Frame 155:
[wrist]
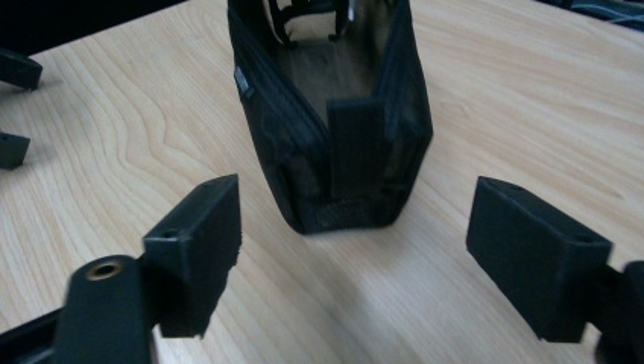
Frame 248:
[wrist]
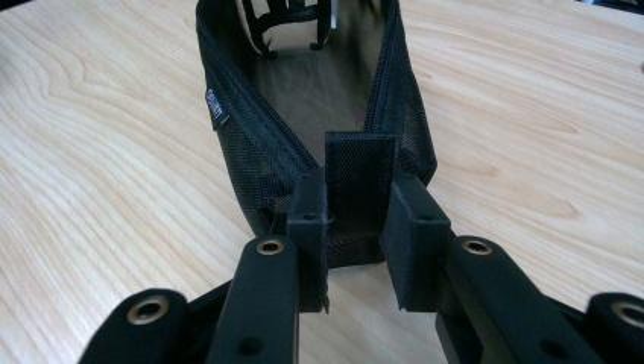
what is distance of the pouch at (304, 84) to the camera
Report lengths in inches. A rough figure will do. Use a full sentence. The pouch at (304, 84) appears at a camera distance of 9 inches.
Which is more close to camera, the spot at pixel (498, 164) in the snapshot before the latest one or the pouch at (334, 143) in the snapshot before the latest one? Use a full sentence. Between the spot at pixel (498, 164) in the snapshot before the latest one and the pouch at (334, 143) in the snapshot before the latest one, the lens is nearest to the pouch at (334, 143) in the snapshot before the latest one.
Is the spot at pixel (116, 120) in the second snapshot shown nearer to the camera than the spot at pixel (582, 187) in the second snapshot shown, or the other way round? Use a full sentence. Between the spot at pixel (116, 120) in the second snapshot shown and the spot at pixel (582, 187) in the second snapshot shown, the nearer to the camera turns out to be the spot at pixel (582, 187) in the second snapshot shown.
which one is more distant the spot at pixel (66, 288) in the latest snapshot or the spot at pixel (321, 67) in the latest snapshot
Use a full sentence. Comparing the spot at pixel (321, 67) in the latest snapshot and the spot at pixel (66, 288) in the latest snapshot, the more distant object is the spot at pixel (321, 67) in the latest snapshot.
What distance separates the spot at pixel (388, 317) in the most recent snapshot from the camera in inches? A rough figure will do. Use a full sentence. Along the camera's viewing axis, the spot at pixel (388, 317) in the most recent snapshot is 5 inches out.
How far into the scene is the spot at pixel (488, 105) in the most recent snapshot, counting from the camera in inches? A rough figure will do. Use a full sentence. Measured from the camera, the spot at pixel (488, 105) in the most recent snapshot is 9 inches away.
